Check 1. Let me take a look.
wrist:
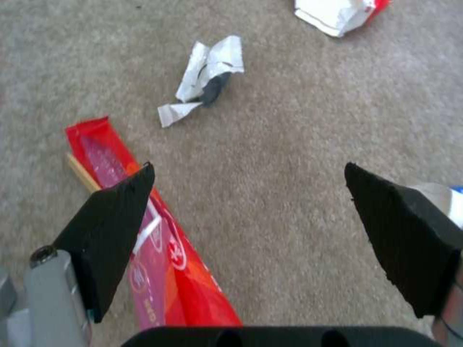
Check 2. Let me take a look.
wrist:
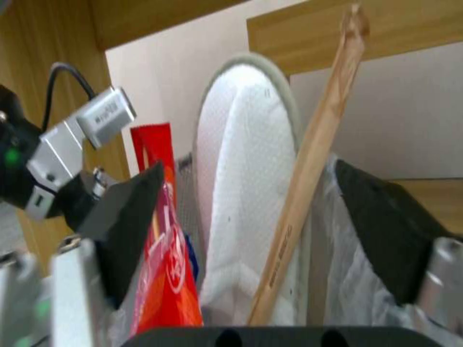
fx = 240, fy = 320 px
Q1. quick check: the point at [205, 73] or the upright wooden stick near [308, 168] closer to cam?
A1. The upright wooden stick near [308, 168].

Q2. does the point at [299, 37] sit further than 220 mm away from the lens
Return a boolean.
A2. True

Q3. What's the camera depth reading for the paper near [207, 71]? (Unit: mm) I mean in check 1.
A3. Approx. 245 mm.

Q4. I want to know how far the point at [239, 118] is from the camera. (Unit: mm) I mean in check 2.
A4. Approx. 141 mm.

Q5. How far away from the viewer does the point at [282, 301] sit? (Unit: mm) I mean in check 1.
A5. Approx. 193 mm.

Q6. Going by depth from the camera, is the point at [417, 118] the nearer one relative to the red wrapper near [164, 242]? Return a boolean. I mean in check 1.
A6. False

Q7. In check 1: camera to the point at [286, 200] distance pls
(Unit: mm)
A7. Approx. 223 mm.

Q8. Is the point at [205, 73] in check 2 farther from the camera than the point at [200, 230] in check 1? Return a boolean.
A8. True

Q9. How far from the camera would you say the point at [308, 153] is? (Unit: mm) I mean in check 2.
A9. Approx. 118 mm.

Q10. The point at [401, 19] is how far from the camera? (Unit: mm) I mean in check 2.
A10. Approx. 363 mm.

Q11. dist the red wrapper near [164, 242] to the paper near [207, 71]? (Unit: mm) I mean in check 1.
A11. Approx. 137 mm.

